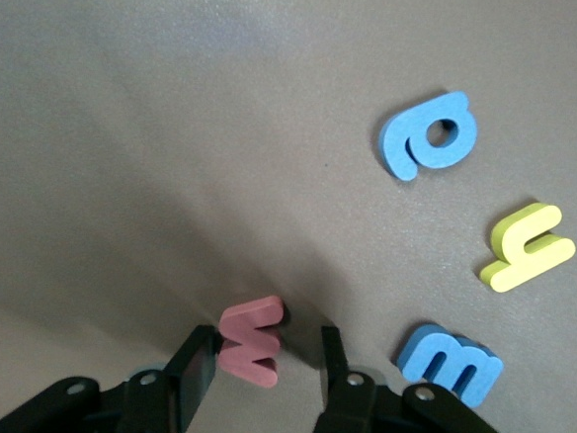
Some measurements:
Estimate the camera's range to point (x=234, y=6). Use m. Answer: 0.130 metres
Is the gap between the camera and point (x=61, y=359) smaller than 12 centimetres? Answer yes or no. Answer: No
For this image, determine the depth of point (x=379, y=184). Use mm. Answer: 143 millimetres
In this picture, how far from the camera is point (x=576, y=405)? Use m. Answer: 0.163 metres
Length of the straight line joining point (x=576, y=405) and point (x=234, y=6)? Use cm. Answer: 21.1 centimetres
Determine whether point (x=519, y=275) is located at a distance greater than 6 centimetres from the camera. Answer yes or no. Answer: Yes
